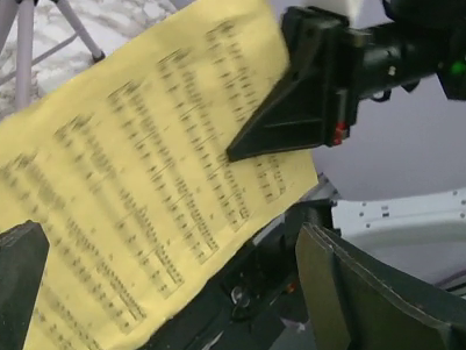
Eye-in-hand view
Which is closer to the end-of-arm tool, the tripod leg at (26,20) or the yellow sheet-music page at (113,161)?
A) the yellow sheet-music page
B) the tripod leg
A)
